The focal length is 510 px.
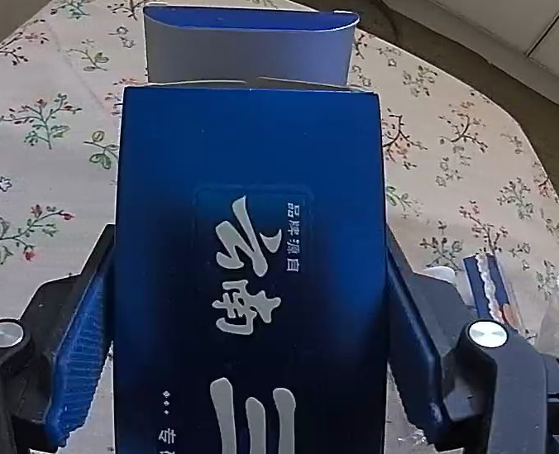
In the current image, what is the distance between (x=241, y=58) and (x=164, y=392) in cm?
7.6

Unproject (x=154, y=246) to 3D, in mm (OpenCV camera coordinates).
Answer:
(-25, 4, 101)

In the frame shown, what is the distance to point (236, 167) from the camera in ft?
0.335

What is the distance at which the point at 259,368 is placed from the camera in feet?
0.328

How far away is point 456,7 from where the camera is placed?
918mm

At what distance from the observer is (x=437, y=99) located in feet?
1.483

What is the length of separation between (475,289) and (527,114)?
84.5 cm

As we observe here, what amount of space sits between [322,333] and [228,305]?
1.9 cm

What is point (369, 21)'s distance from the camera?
935mm

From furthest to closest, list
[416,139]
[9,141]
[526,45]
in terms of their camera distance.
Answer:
[526,45] > [416,139] > [9,141]

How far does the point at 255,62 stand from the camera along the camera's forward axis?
0.115m

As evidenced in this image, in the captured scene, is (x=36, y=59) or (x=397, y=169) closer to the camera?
(x=36, y=59)

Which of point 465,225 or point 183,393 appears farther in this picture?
point 465,225

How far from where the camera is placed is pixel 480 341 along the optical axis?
0.082 m

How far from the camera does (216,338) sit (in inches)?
3.93

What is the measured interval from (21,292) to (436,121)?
35.8cm

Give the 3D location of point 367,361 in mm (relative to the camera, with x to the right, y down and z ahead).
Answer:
(18, 28, 102)

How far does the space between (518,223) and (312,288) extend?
38.2 centimetres

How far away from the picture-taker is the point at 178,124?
102 millimetres

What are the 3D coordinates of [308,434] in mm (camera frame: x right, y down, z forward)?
(6, 43, 100)

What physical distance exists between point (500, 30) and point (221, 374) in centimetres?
104.4

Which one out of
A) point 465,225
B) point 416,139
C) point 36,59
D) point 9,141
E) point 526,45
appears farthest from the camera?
point 526,45
